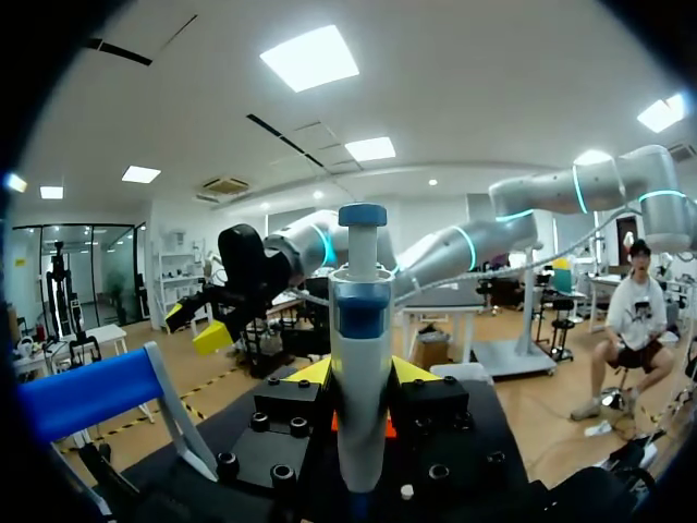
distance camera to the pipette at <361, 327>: 0.08 m
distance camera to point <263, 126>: 1.97 m
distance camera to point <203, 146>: 2.02 m
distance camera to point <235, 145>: 2.24 m
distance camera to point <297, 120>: 1.99 m
